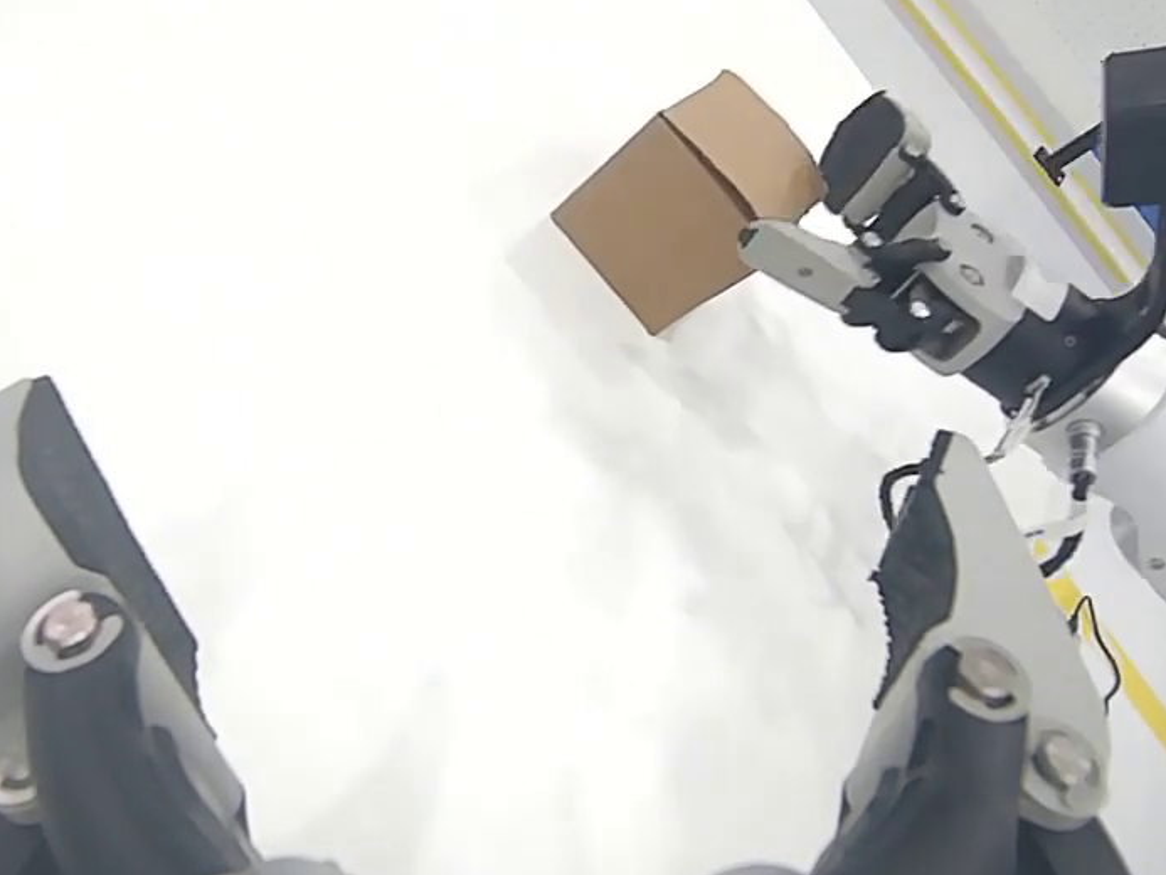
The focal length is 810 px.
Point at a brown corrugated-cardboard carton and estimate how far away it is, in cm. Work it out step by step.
Location: (662, 221)
Endpoints: (604, 278), (784, 124)
Apparent size = √((784 - 604)² + (278 - 124)²) = 237 px
Physical size ≈ 11.4 cm
Depth = focal length · physical size / apparent size = 810 · 11.4 / 237 = 39.0 cm
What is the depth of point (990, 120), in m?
2.657
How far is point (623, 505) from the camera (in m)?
0.357
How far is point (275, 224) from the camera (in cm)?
31.3
